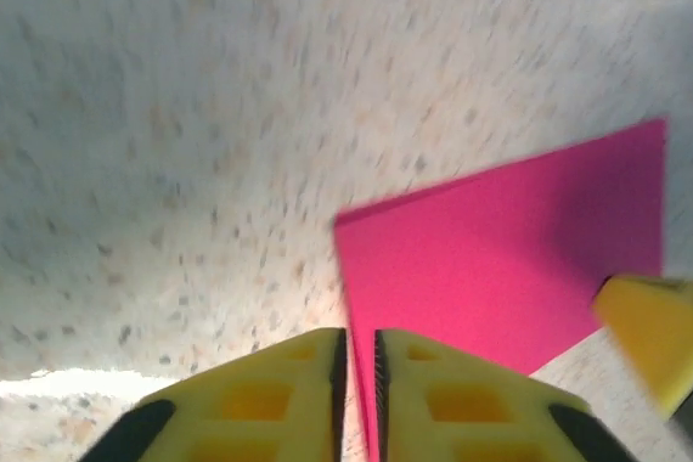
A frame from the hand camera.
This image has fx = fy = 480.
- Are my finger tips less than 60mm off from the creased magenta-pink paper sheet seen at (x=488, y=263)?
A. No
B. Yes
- A
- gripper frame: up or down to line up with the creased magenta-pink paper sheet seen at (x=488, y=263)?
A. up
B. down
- B
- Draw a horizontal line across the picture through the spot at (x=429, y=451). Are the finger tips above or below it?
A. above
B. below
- A
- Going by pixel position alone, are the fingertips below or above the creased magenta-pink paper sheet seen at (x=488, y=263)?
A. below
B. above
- A
